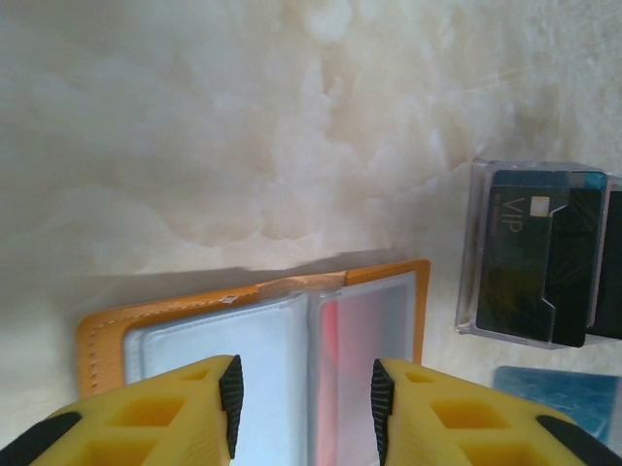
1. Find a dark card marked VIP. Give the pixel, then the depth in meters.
(x=530, y=252), 0.212 m
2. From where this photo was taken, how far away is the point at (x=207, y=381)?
0.075 m.
